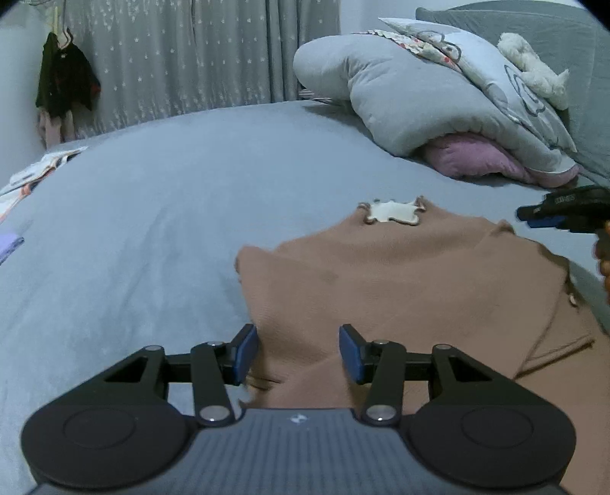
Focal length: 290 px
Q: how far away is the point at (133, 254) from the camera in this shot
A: 0.279 meters
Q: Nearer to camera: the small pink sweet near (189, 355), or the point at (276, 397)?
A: small pink sweet not found
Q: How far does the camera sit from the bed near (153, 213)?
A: 0.352 meters
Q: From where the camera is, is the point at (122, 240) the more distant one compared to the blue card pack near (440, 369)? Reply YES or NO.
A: can't see any blue card pack
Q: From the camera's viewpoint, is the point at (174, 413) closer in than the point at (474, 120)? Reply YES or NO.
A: YES
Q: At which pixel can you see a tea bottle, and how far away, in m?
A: tea bottle not found
